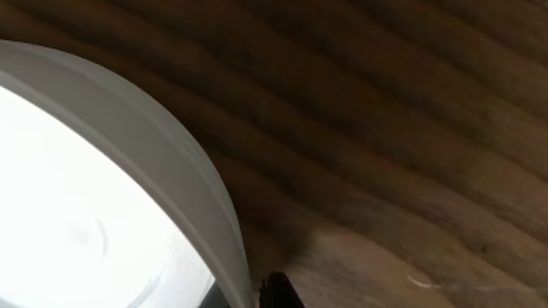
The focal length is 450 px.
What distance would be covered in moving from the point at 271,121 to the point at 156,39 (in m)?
0.03

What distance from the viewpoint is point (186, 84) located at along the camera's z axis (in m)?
0.10

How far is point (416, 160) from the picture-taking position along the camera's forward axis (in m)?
0.10

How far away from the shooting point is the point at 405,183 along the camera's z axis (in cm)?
10.7

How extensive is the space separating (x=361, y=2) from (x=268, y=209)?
2.04 inches

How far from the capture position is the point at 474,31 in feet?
0.30

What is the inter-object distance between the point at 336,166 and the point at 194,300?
0.05 meters

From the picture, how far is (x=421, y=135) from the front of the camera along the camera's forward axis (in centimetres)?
10.2

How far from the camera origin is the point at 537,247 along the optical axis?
0.11 m

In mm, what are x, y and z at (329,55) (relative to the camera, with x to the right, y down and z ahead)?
(12, -21, 95)

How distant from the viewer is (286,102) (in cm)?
9.9

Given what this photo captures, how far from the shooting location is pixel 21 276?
0.11m

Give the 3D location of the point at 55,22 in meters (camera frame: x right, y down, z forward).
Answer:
(-0.047, -0.028, 0.093)

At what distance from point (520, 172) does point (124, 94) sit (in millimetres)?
91

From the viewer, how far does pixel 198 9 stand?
0.300 feet

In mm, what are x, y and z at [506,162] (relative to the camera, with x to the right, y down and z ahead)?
(52, 2, 105)

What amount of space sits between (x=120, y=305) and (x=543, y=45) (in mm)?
115

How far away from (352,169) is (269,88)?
2.7 cm
